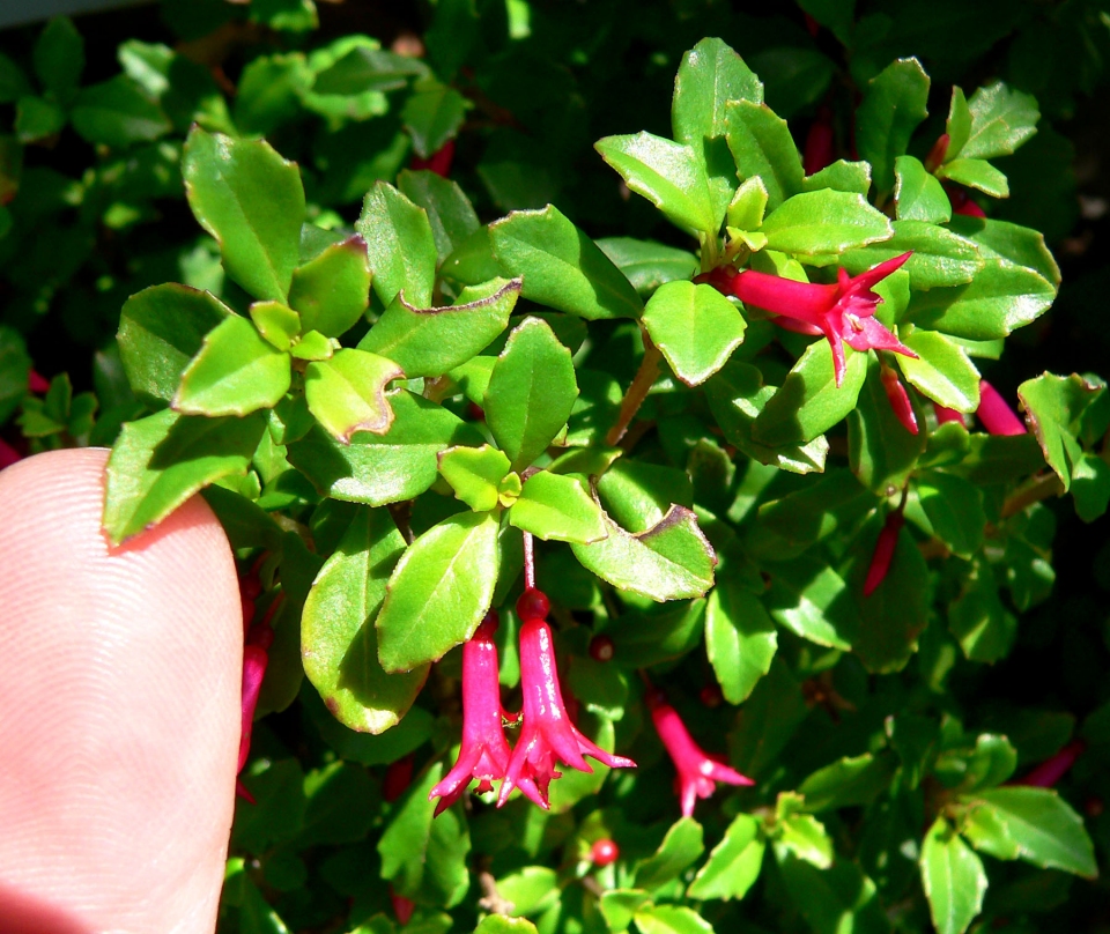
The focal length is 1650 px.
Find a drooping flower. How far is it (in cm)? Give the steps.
Position in the image: (546, 712)
Endpoints: (530, 587), (546, 805)
Apparent size = √((546 - 530)² + (805 - 587)²) = 219 px
Real size ≈ 1.4 cm
Distance from the camera = focal length × real size / apparent size = 1650 × 1.4 / 219 = 10.5 cm
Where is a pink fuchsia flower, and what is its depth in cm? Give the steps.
Position in the image: (820, 306)
Endpoints: (700, 276), (915, 355)
Apparent size = √((915 - 700)² + (355 - 276)²) = 229 px
Real size ≈ 1.4 cm
Distance from the camera = focal length × real size / apparent size = 1650 × 1.4 / 229 = 10.1 cm
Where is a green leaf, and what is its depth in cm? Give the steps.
Position in the image: (356, 630)
Endpoints: (356, 514), (359, 729)
Apparent size = √((359 - 356)² + (729 - 514)²) = 215 px
Real size ≈ 1.4 cm
Distance from the camera = focal length × real size / apparent size = 1650 × 1.4 / 215 = 10.7 cm
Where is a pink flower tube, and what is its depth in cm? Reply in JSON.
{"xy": [688, 755], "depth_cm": 13.2}
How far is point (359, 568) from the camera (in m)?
0.11
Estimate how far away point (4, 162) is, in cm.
15.1
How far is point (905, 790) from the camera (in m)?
0.14
